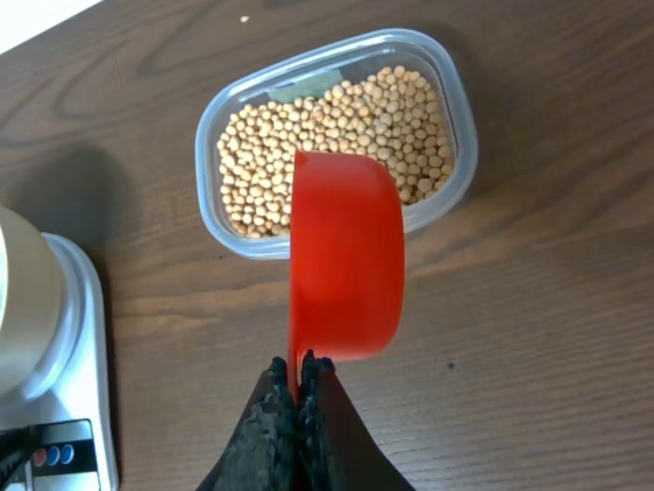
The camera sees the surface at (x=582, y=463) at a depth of 252 mm.
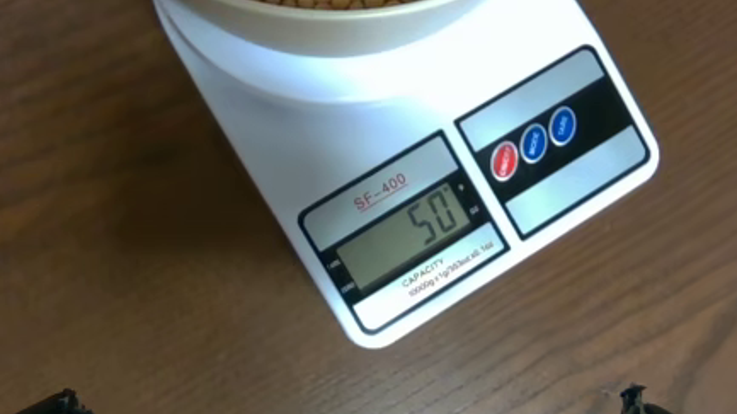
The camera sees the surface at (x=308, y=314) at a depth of 226 mm.
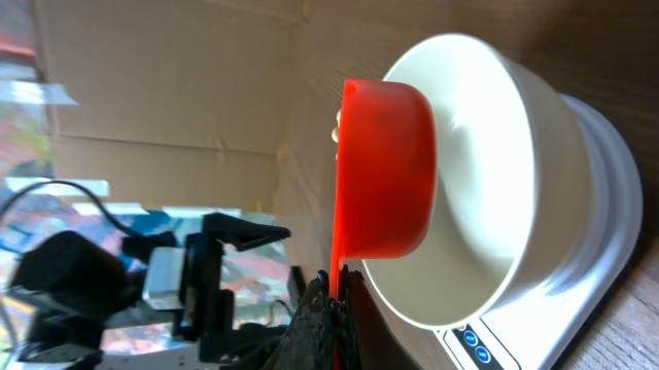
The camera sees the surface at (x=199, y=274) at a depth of 316 mm.
